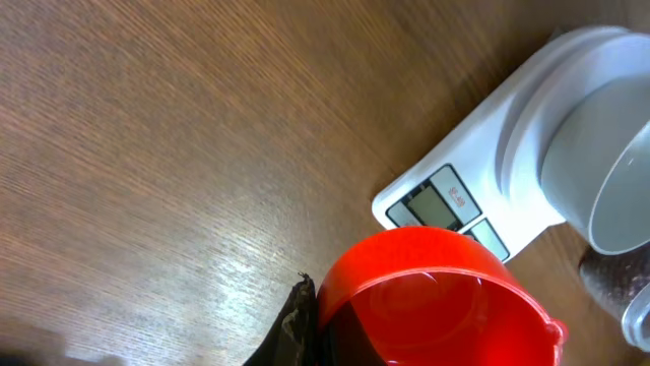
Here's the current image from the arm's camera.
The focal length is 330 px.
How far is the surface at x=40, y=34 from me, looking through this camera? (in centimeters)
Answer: around 13.9 cm
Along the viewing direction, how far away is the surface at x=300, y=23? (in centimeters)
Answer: around 17.2 cm
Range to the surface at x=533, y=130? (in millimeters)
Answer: around 212 mm
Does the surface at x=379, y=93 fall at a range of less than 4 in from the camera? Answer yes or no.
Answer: no
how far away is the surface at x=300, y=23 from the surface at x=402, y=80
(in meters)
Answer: around 0.074 m
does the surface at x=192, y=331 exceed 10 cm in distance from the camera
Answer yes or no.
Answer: yes
